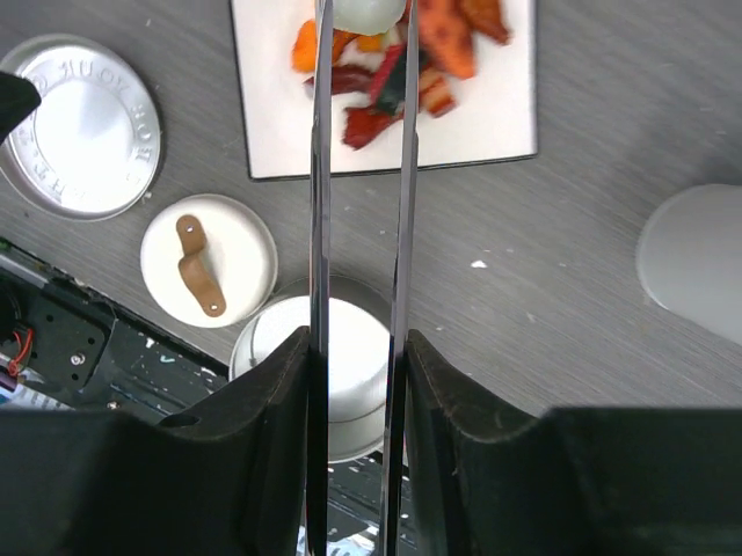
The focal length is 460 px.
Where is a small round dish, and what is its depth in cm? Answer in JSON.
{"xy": [81, 159], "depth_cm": 36.7}
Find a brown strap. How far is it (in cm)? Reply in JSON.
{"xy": [199, 280], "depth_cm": 34.6}
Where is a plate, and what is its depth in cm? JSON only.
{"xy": [490, 127], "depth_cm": 33.2}
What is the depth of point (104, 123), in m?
0.360
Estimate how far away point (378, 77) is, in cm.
29.3
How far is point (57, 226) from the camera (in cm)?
38.1
